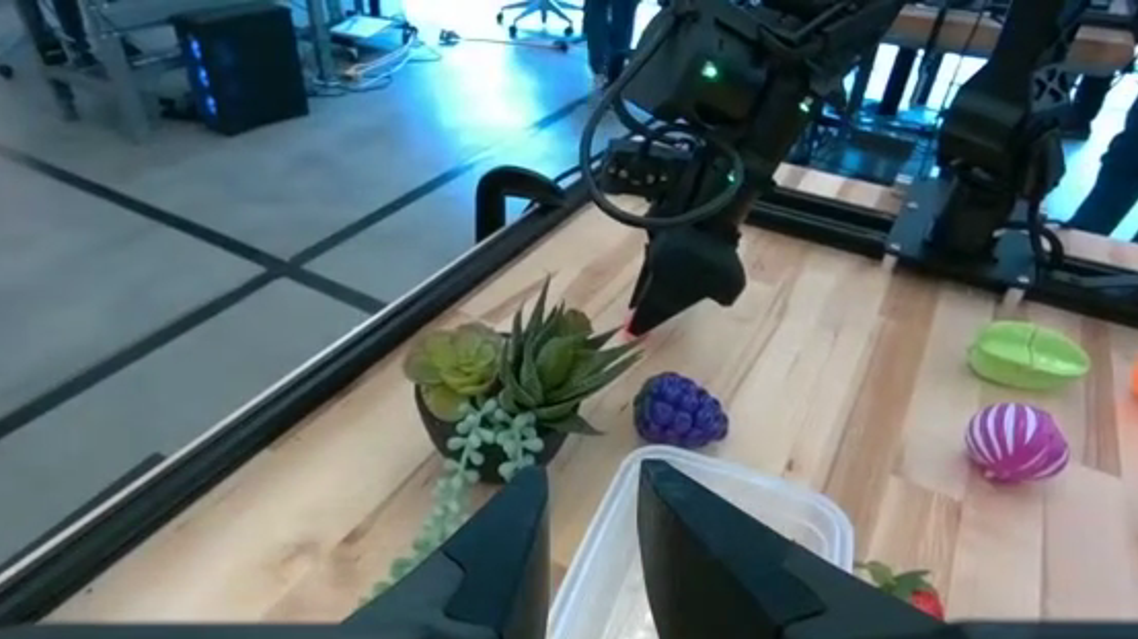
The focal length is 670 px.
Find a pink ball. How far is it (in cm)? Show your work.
Pixel: (1017, 442)
Edges: (1017, 403), (1017, 481)
Size in the image = 481 - 403 = 78 px
Physical size ≈ 4.9 cm
Depth = focal length · physical size / size in the image = 670 · 4.9 / 78 = 42.1 cm
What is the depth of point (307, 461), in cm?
43.3
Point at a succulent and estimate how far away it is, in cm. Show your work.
Pixel: (450, 362)
Edges: (422, 394), (494, 331)
Size in the image = √((494 - 422)² + (394 - 331)²) = 96 px
Physical size ≈ 5.8 cm
Depth = focal length · physical size / size in the image = 670 · 5.8 / 96 = 40.5 cm
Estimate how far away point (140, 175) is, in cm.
269.2
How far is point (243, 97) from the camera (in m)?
3.083
